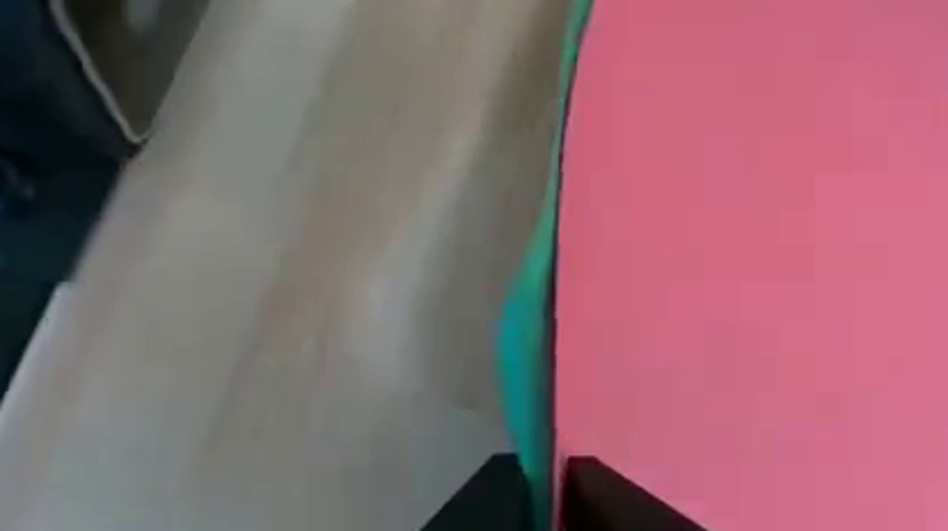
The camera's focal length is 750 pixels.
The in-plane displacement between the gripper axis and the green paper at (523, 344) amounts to 0 centimetres to the left and 2 centimetres up.
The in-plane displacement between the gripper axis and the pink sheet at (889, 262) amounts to 6 centimetres to the right and 3 centimetres up.
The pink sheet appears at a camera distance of 12 centimetres.
